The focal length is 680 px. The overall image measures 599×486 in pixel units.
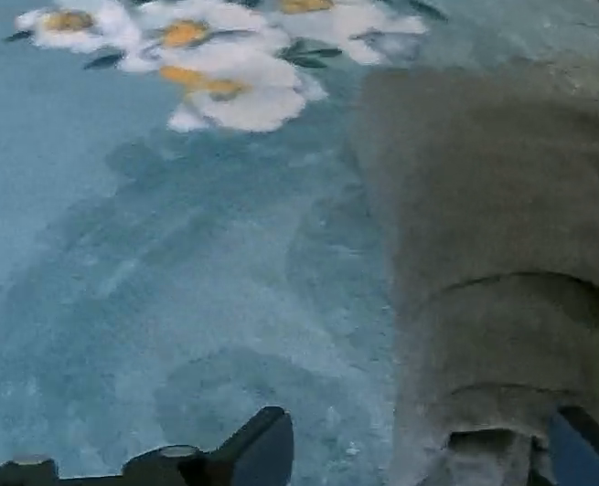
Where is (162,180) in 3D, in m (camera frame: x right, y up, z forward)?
(-0.060, 0.027, 0.292)

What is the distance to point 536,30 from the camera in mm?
407

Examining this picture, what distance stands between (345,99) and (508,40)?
0.13 meters

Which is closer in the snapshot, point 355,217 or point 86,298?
point 86,298

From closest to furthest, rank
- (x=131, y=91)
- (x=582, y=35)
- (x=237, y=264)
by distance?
1. (x=237, y=264)
2. (x=131, y=91)
3. (x=582, y=35)

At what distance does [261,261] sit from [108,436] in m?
0.09

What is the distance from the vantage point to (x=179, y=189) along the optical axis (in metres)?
0.29

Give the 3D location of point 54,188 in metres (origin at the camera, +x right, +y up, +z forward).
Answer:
(-0.107, 0.023, 0.281)

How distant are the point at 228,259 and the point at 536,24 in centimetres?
27.3

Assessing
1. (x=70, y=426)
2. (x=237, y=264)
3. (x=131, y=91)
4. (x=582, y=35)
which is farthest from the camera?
(x=582, y=35)

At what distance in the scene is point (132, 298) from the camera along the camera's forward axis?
0.844 ft

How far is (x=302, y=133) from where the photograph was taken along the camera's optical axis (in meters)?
0.32

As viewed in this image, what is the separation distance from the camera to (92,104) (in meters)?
0.31

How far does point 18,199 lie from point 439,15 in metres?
0.27

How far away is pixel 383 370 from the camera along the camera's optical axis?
255mm

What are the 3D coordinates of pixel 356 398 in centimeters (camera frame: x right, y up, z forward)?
(2.0, -5.7, 24.6)

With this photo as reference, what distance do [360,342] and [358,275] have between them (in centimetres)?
3.1

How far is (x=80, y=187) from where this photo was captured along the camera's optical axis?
28.3cm

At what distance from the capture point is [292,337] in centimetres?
25.8

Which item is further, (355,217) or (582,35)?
(582,35)

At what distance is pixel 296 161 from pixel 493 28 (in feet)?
0.58

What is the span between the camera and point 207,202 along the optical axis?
11.39 inches

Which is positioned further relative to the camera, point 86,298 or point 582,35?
point 582,35
